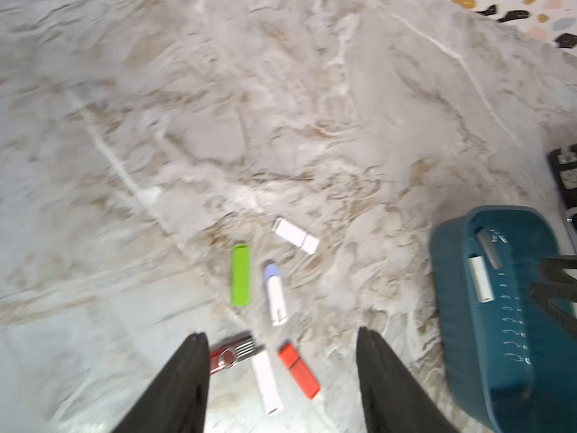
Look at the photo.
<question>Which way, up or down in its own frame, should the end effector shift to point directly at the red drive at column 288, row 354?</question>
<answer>down</answer>
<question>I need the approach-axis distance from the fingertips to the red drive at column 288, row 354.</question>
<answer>137 millimeters</answer>
